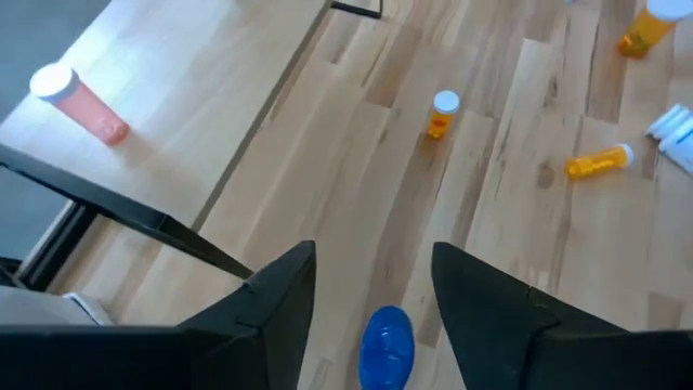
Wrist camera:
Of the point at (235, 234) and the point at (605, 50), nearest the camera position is the point at (235, 234).
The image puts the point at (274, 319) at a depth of 2.5 inches.
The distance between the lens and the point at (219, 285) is 14.8 inches.
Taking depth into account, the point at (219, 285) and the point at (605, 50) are 22.5 inches apart.
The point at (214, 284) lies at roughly 14.8 inches from the camera.
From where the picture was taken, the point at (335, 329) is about 13.9 inches away.
